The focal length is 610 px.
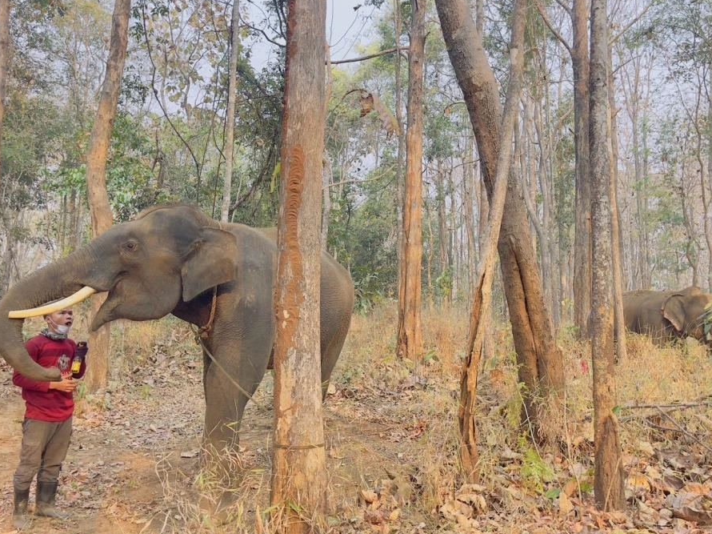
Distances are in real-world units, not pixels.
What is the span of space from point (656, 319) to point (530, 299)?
11139 millimetres

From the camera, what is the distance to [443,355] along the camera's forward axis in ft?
33.3

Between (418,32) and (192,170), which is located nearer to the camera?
(418,32)

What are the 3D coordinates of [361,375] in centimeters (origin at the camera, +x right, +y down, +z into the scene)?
(8, 166, 943)

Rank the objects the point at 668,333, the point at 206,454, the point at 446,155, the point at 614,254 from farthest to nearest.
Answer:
the point at 446,155, the point at 668,333, the point at 614,254, the point at 206,454

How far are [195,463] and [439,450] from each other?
2540 mm

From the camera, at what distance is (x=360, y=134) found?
2809 centimetres

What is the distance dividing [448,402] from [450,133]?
2173 cm

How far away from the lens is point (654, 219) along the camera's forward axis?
37432 millimetres

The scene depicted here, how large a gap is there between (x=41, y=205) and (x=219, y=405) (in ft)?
58.3

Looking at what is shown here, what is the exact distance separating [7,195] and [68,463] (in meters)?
15.2

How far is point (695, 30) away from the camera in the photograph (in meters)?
20.3

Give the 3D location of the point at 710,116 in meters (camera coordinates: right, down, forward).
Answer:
(13.23, -5.61, 22.60)

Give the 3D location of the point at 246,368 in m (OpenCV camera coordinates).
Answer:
(-0.96, 0.89, 5.38)

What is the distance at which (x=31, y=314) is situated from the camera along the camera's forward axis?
458cm

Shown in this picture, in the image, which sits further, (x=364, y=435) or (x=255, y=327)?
(x=364, y=435)

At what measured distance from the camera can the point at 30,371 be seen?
450cm

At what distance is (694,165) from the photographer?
33937mm

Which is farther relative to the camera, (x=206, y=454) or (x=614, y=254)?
(x=614, y=254)

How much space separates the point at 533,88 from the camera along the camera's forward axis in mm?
19646

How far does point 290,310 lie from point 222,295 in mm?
2076

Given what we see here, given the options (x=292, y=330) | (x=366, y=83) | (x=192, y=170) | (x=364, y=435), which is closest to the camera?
(x=292, y=330)

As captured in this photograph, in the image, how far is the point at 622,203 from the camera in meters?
30.6
